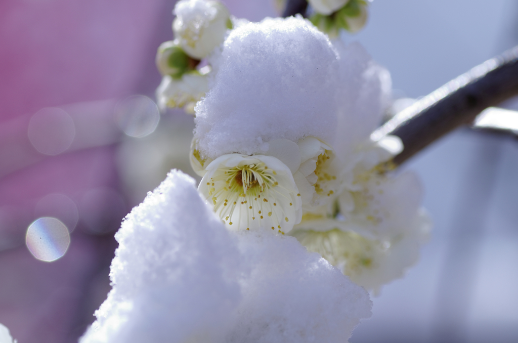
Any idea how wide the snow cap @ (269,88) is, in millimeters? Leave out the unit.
33
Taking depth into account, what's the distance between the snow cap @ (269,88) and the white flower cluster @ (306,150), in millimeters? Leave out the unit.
14
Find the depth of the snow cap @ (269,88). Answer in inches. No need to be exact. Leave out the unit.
4
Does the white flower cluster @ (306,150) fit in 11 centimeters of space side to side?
Yes
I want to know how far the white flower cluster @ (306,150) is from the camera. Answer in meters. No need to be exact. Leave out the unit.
0.10
